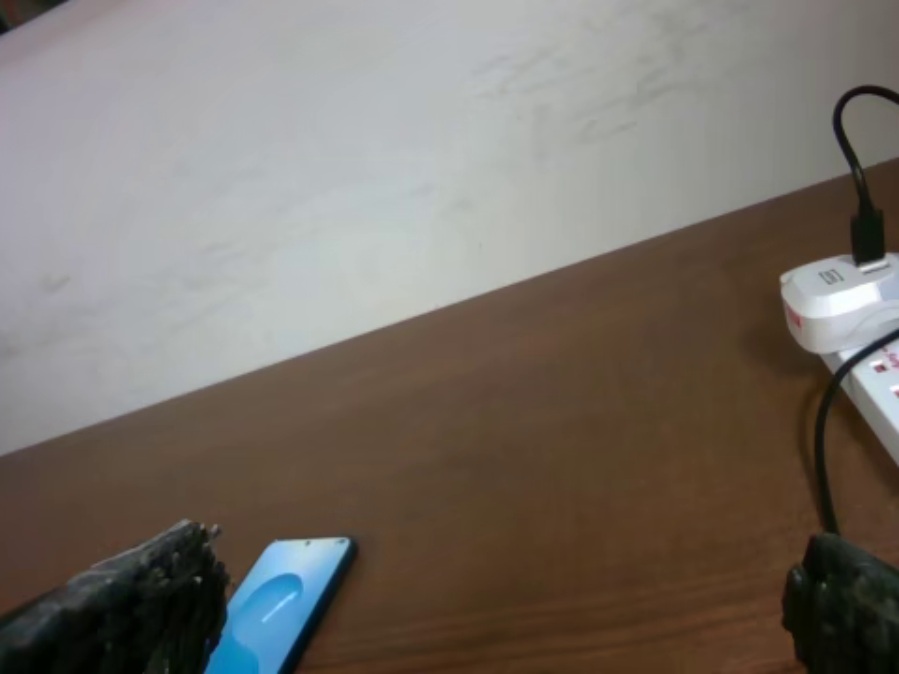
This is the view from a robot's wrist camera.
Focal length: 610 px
The fingertips will meet the phone after a gripper-frame move of 13.6 cm to the left, 21.7 cm down and 17.9 cm forward.
